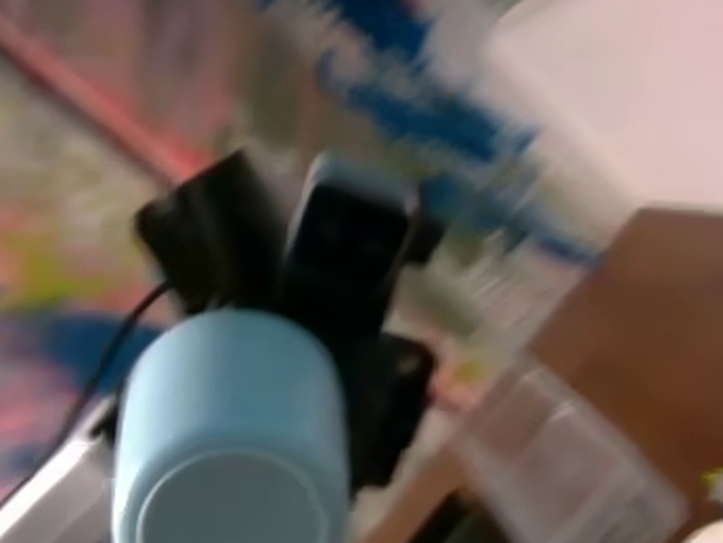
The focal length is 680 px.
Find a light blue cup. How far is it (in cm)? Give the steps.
Pixel: (229, 516)
Endpoints: (116, 466), (346, 466)
Span in the image = 346 - 116 = 230 px
Physical span ≈ 6.0 cm
Depth = focal length * physical span / span in the image = 680 * 6.0 / 230 = 17.7 cm
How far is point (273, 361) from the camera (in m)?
0.200
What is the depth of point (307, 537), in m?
0.172
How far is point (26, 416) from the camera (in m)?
0.950
